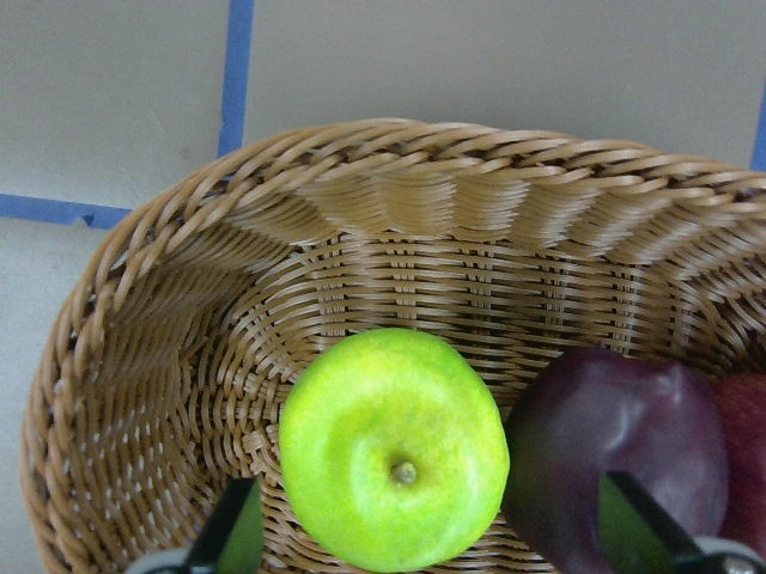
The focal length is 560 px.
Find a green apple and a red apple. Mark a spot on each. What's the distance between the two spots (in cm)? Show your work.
Green apple: at (395, 447), depth ~ 17.3 cm
Red apple: at (740, 394), depth ~ 21.3 cm
Difference across the image ~ 13.3 cm
Depth difference = 21.3 - 17.3 = 4.0 cm
Total distance = sqrt(difference across the image**2 + depth difference**2) = sqrt(13.3**2 + 4.0**2) = 13.9 cm
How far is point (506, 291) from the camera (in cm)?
24.0
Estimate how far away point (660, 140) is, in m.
0.248
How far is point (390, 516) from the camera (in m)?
0.172
